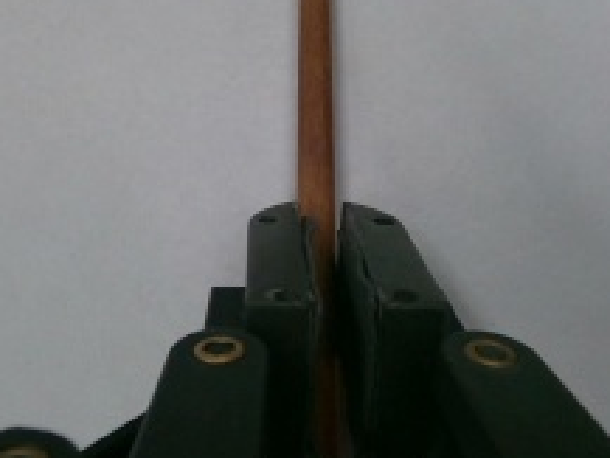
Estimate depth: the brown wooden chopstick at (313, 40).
Roughly 4.7 in.

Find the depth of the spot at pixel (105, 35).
Roughly 4.9 in.

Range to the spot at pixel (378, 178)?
Roughly 4.4 in.

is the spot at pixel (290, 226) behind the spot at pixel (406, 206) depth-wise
No.

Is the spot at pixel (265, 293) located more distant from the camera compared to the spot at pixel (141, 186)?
No.

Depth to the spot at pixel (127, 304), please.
Roughly 4.3 in.

